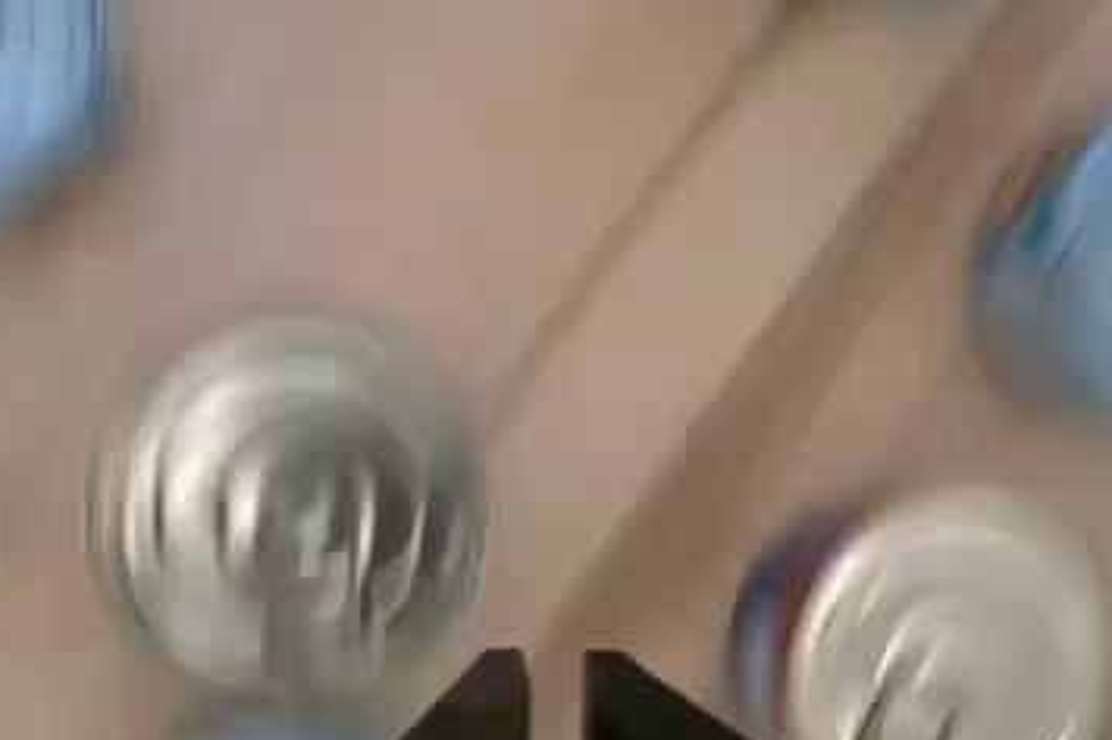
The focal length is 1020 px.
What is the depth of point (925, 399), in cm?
27.6
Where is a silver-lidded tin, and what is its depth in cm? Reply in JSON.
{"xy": [286, 515], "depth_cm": 21.6}
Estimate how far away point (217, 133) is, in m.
0.248
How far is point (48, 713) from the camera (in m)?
0.254
